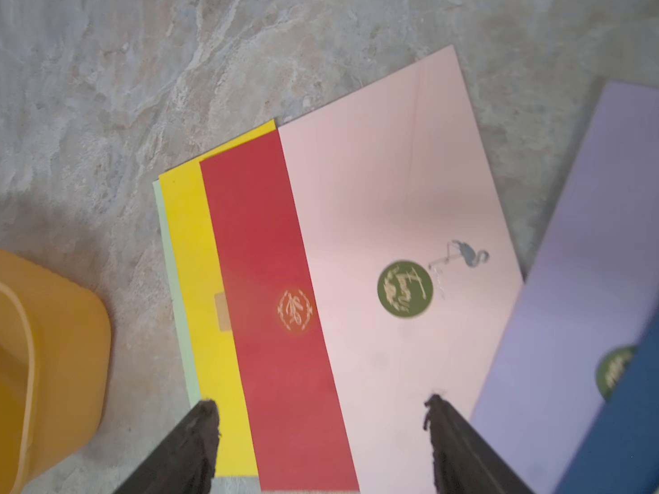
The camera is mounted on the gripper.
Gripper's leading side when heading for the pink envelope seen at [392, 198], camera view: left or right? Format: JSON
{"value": "right"}
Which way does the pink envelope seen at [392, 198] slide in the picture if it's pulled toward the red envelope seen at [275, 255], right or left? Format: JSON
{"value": "left"}
